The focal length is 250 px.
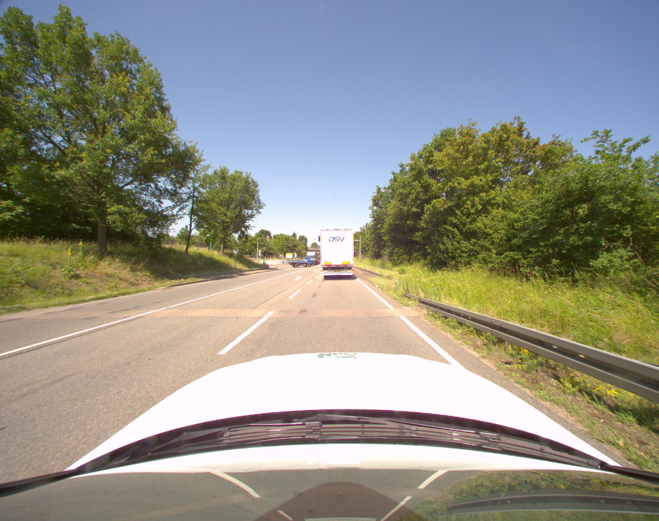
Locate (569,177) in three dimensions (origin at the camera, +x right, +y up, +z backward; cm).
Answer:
(684, 233, -717)

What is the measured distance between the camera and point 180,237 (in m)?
72.9

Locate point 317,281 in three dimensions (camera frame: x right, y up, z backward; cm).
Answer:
(-123, -162, -1821)

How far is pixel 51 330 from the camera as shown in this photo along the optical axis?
215 inches

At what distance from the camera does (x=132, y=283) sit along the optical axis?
52.5 feet

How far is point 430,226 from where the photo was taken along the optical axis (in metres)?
18.9

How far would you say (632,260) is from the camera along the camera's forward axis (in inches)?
274

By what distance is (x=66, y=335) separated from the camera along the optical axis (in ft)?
16.8

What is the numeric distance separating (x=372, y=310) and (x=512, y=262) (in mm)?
6225

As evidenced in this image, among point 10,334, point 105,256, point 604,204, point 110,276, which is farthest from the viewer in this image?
point 105,256

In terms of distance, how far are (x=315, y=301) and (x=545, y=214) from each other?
8.81m

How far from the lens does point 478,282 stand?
9397mm

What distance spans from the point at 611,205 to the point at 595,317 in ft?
10.2

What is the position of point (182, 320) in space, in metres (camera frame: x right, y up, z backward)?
(-3.88, -1.55, -6.30)

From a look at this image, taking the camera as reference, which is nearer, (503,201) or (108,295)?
(108,295)

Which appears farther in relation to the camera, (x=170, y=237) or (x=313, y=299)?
(x=170, y=237)

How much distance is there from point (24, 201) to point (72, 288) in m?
13.9

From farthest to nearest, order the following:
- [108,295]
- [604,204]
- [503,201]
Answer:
[503,201], [108,295], [604,204]

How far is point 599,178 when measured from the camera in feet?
21.8

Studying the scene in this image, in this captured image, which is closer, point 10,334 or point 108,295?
point 10,334

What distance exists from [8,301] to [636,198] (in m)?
21.0

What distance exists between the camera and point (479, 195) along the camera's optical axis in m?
12.7

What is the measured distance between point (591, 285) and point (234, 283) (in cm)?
1718
